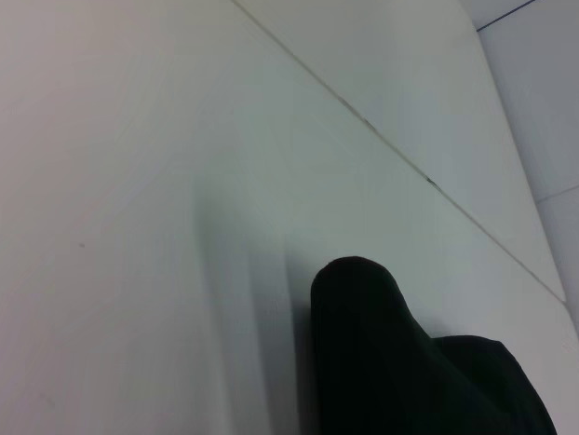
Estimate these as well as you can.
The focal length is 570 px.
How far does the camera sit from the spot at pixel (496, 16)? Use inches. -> 40.5 in.
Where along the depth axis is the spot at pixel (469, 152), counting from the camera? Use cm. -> 64.8 cm.
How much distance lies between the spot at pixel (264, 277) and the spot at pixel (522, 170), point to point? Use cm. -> 76.7 cm.
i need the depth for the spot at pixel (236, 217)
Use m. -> 0.238 m.
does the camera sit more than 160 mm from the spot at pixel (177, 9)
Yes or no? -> Yes.
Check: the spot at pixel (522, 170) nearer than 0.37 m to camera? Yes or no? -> No.
